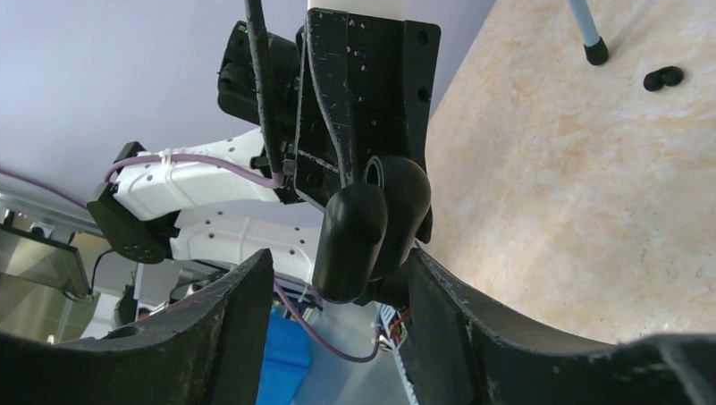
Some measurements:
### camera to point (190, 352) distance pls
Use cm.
6.4

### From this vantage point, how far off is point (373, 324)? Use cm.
63.5

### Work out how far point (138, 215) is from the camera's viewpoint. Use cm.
41.7

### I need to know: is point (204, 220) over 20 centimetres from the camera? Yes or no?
Yes

